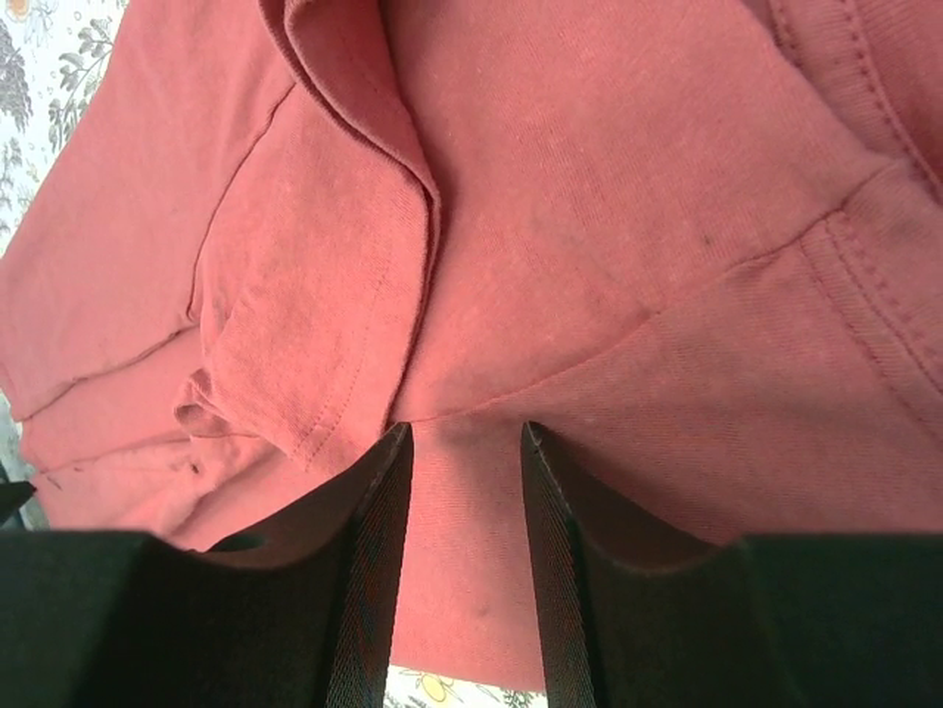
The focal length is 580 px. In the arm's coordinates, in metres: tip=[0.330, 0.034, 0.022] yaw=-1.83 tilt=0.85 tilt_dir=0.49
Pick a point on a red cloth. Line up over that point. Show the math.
Red cloth: at (640, 227)
Where the gripper would land: (492, 422)
Error right in the image ≈ 0.039 m
Error up in the image ≈ 0.054 m
Image right, in the arm's axes = (cos(yaw), sin(yaw)) = (cos(-1.83), sin(-1.83)) = (-0.256, -0.967)
Image up, in the arm's axes = (-sin(yaw), cos(yaw)) = (0.967, -0.256)
Move = error right × image right + error up × image up = 0.039 × (-0.256, -0.967) + 0.054 × (0.967, -0.256) = (0.042, -0.052) m
Goal = tip + move = (0.330, 0.034) + (0.042, -0.052) = (0.372, -0.018) m
Length of the move = √(0.042² + (-0.052)²) = 0.067 m
Lined up before the move (within 0.02 m)? 0.067 ≥ 0.02, so no
